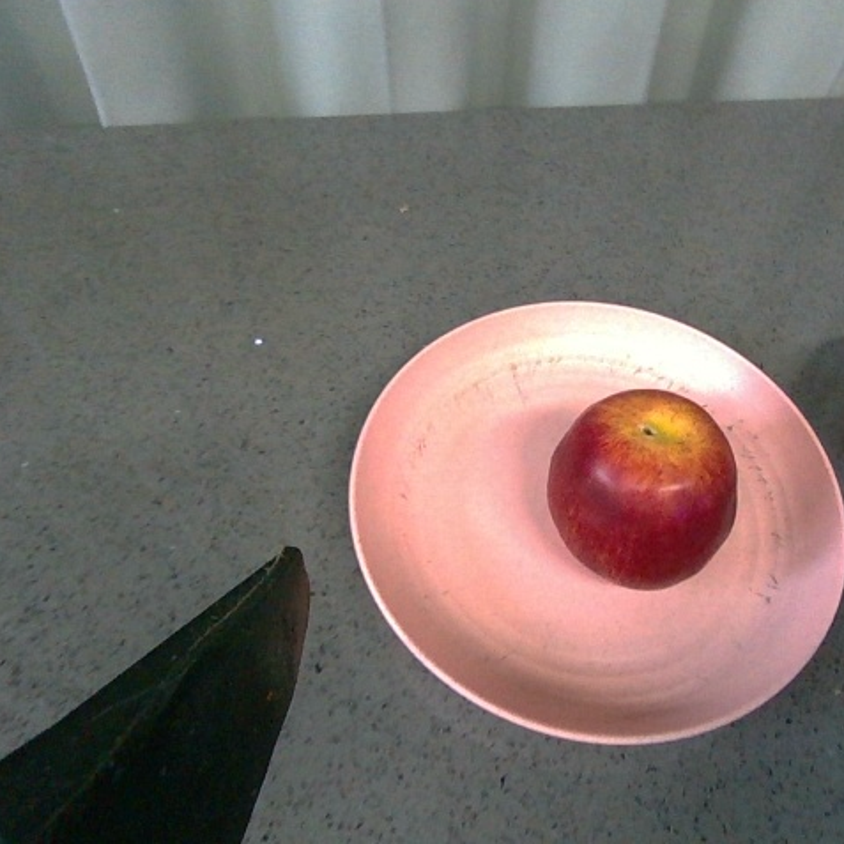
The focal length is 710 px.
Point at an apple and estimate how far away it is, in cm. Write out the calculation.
Pixel: (644, 487)
Edges: (576, 419), (712, 556)
Span in the image = √((712 - 576)² + (556 - 419)²) = 193 px
True span ≈ 7.7 cm
Distance = focal length × true span / span in the image = 710 × 7.7 / 193 = 28.3 cm
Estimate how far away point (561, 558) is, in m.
0.323
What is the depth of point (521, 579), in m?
0.316
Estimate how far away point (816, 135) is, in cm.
58.6
